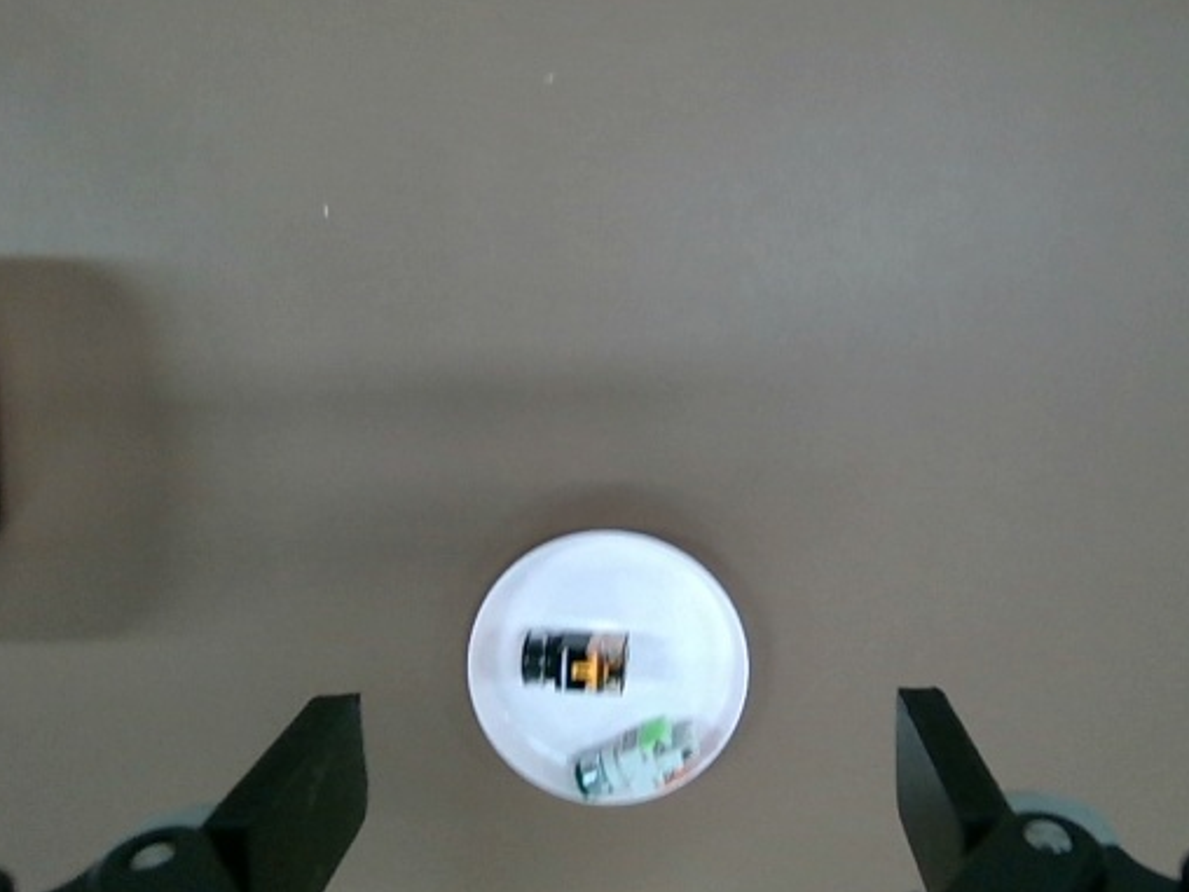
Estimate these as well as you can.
Prompt: Is the breadth of the switch seen at (572, 659) smaller than 0.97 inches?
1) Yes
2) No
Response: 2

Prompt: Tell me how long the switch seen at (572, 659) is, end to end.
1) 2.8 inches
2) 5.2 inches
3) 9.7 inches
4) 18.3 inches
Response: 1

